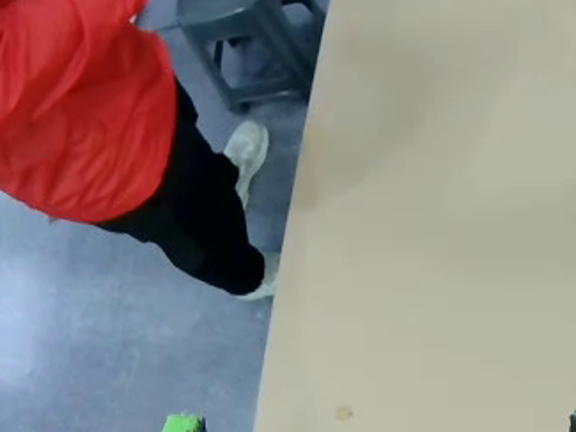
1. Camera-to-spot at <123, 133> range in millimeters? Return JSON.
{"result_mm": 893}
2. Camera-to-spot at <475, 82> range in millimeters? Return JSON.
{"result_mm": 743}
3. Camera-to-spot at <360, 314> range in millimeters? Return JSON.
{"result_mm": 694}
4. Camera-to-spot at <123, 103> range in millimeters? Return JSON.
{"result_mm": 883}
5. Camera-to-spot at <50, 277> range in millimeters? Return JSON.
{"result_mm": 2094}
6. Camera-to-spot at <429, 409> range in millimeters? Return JSON.
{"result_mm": 627}
7. Depth estimate for the spot at <568, 195>, please. Give it in millimeters. Return JSON.
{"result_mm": 651}
